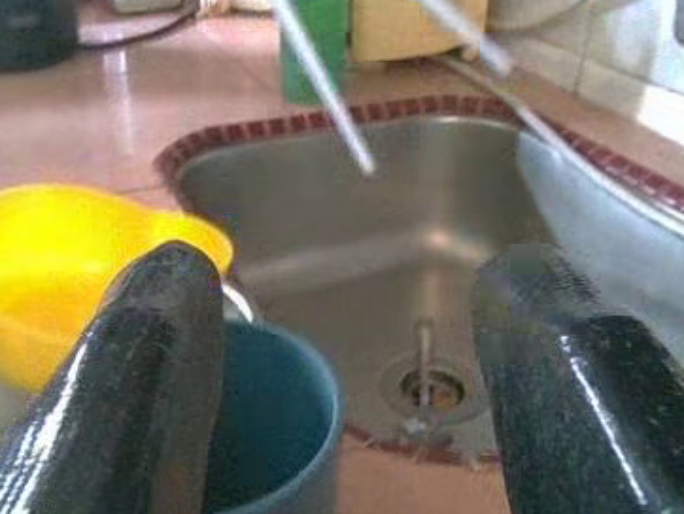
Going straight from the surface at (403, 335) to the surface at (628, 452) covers 24 in.
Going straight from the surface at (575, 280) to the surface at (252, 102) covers 25 in.
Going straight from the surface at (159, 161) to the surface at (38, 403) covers 21 in.
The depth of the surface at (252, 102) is 27 in.
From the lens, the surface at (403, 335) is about 27 in away.
